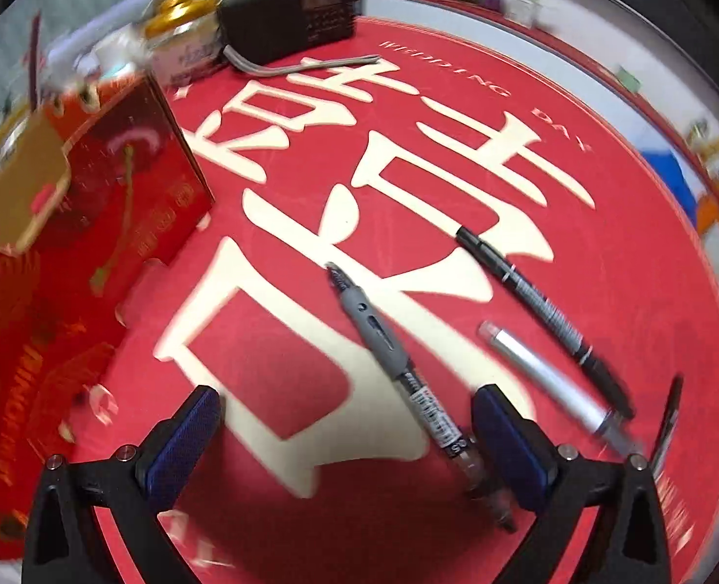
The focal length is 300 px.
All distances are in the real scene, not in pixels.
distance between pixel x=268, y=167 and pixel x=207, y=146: 6 cm
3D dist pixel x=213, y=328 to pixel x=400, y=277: 9 cm
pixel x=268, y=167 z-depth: 17 cm
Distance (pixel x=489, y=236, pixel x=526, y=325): 5 cm
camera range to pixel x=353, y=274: 14 cm
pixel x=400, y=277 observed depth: 14 cm
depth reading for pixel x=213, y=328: 12 cm
